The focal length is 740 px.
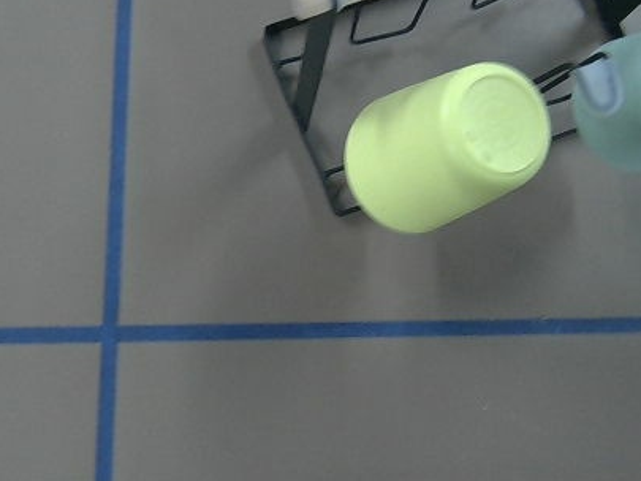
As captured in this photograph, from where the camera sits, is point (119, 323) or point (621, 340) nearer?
point (119, 323)

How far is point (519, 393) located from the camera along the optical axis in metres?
0.463

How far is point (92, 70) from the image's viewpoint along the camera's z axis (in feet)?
1.520

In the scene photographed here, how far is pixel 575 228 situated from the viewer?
48.4 cm

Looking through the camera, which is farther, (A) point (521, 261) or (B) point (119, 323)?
(A) point (521, 261)

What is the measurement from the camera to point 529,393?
1.521 ft

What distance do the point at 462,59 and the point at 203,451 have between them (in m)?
0.300

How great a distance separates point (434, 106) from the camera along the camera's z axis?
1.033 feet

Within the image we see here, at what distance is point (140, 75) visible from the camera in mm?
466

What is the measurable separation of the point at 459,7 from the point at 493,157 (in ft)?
0.734

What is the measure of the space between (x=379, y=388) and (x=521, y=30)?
258mm

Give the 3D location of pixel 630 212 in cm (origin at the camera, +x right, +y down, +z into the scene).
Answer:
(20.4, -1.8, 49.0)

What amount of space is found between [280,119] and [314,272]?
10.1cm

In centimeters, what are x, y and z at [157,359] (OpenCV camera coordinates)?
(-9.8, 7.1, 44.2)

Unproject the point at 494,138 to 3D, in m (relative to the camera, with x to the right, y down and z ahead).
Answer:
(0.074, -0.044, 0.316)

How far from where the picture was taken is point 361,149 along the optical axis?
0.366 meters

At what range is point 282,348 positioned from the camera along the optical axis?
1.480ft

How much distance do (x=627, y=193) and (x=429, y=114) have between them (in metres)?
0.236

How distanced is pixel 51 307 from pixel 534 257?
0.302 m

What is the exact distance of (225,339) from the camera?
0.448 metres
